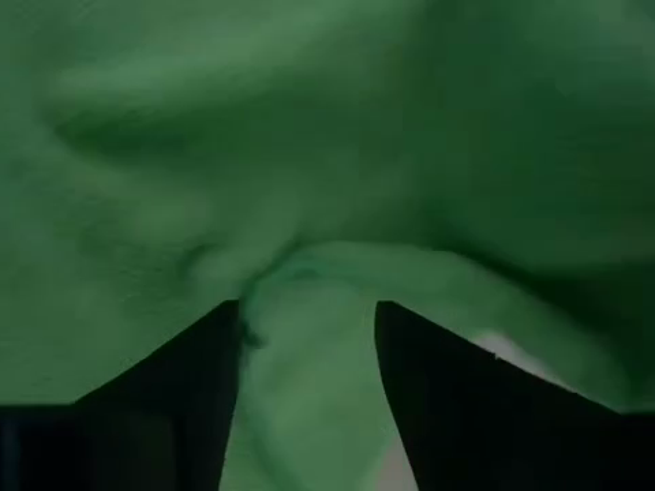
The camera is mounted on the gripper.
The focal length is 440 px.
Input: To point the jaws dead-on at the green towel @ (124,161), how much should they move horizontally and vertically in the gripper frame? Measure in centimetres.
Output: Move 4.7 cm to the left and 3.8 cm up.
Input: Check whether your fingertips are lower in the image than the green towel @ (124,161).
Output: Yes.
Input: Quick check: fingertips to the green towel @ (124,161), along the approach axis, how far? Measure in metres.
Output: That'd be 0.014 m.
